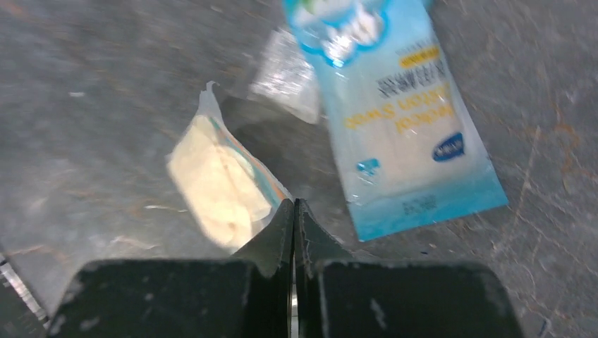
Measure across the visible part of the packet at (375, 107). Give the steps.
Actual size ≈ 7.8 cm
Edges: (328, 123), (454, 83)
Size in pixels = √((454 − 328)² + (123 − 83)²) = 132 px
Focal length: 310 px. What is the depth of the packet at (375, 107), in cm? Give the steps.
Depth = focal length × actual size / size in pixels = 310 × 7.8 / 132 = 18.3 cm
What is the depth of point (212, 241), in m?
0.23
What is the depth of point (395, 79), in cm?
17.6
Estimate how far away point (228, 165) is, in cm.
18.1
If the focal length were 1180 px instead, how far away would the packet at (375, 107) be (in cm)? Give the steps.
Depth = focal length × actual size / size in pixels = 1180 × 7.8 / 132 = 69.7 cm
